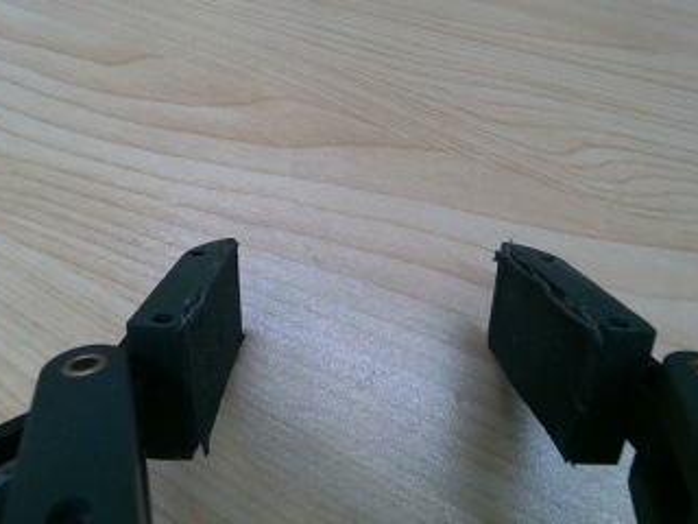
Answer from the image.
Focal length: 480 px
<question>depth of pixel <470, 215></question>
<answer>around 13.0 cm</answer>
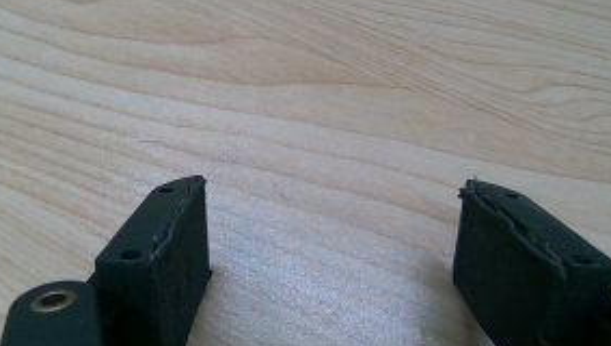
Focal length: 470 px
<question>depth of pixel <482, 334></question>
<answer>around 9.9 cm</answer>
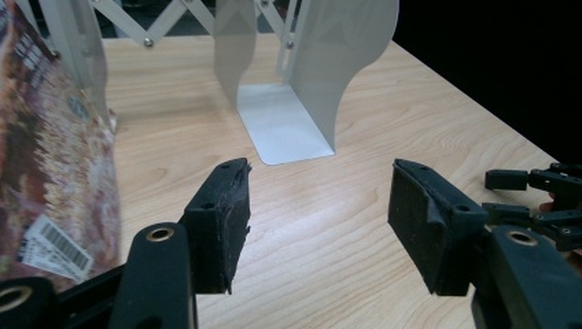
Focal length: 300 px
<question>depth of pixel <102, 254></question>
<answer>around 18.8 cm</answer>
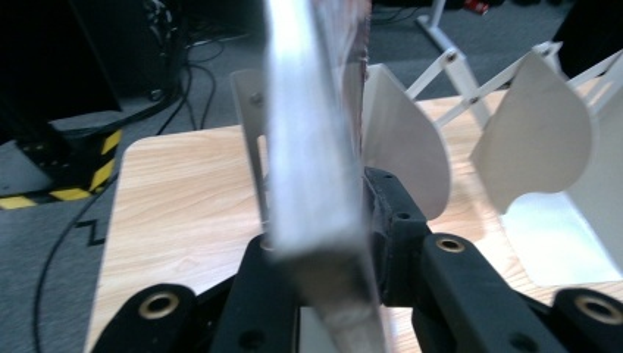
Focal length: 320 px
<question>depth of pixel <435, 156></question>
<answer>around 19.3 cm</answer>
